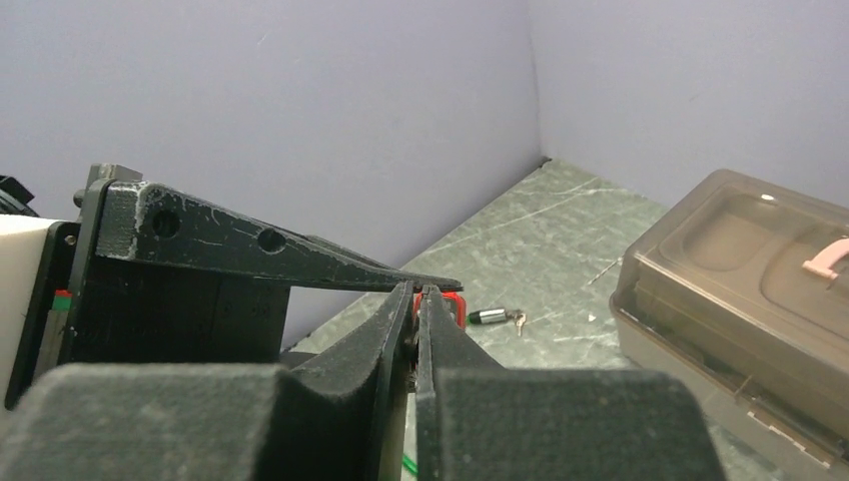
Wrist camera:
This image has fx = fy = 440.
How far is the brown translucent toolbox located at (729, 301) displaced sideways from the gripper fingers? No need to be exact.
0.29 m right
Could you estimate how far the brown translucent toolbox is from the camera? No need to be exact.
0.41 m
